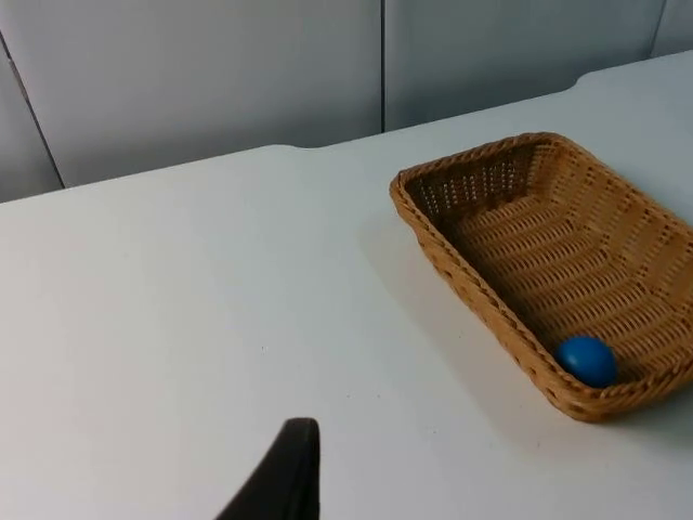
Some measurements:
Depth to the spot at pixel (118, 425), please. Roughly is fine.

50 cm

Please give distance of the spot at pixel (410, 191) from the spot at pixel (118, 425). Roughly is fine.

32 cm

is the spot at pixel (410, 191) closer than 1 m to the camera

Yes

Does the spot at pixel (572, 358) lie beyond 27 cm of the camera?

Yes

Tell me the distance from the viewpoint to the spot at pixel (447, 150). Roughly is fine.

77 cm

